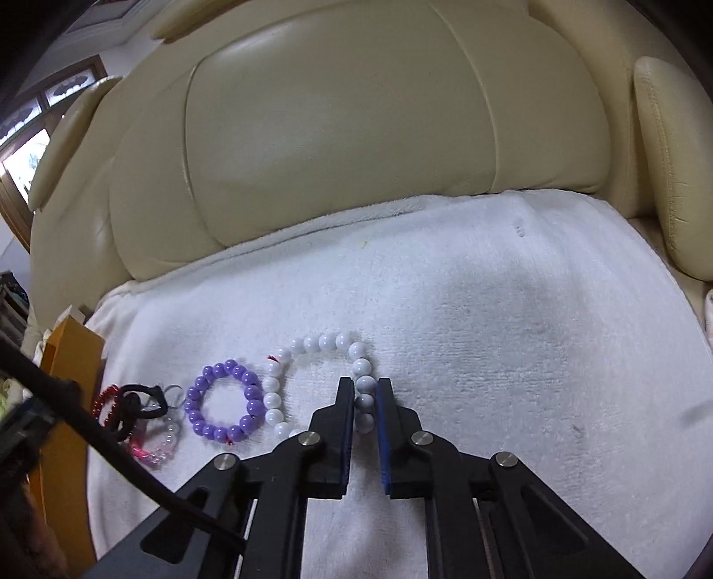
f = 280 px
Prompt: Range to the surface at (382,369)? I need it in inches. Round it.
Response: 5 inches

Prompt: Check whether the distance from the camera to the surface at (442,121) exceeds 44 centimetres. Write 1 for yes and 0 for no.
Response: 0

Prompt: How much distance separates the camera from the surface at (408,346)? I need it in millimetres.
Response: 141 millimetres

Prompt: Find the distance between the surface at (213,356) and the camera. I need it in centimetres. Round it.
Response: 17 centimetres

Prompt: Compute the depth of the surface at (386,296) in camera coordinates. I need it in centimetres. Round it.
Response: 16 centimetres

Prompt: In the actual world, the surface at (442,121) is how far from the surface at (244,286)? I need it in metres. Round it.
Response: 0.21 metres

